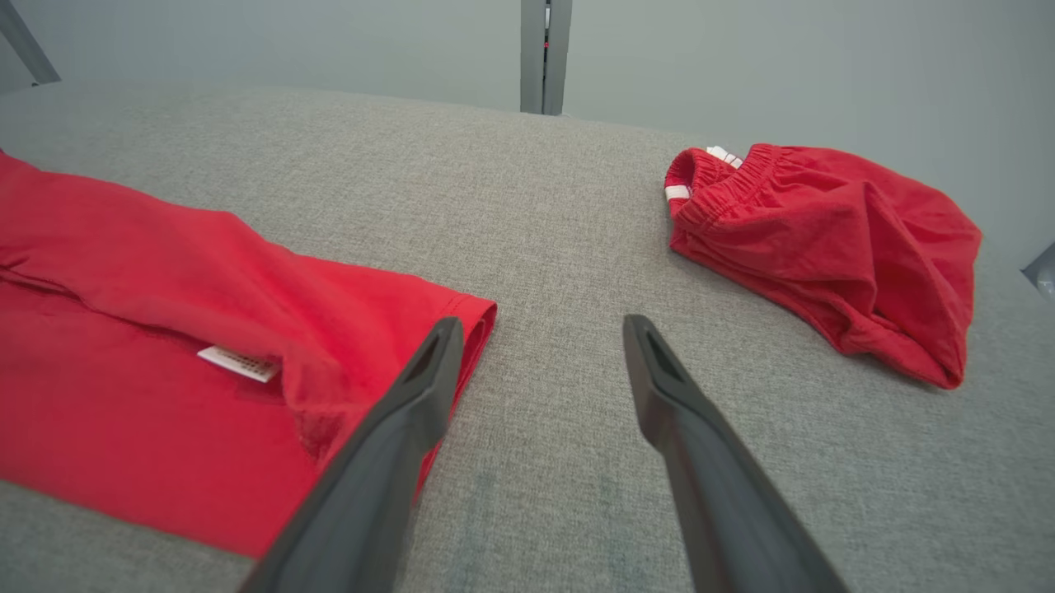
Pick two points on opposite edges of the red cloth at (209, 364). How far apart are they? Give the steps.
Real size: about 12.7 cm
Opposite edges: (162, 530), (249, 228)
Apparent size = sqrt((249 - 162)^2 + (530 - 228)^2) = 314 px
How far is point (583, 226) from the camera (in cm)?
24.3
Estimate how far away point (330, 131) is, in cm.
31.3
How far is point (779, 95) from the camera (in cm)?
58.4
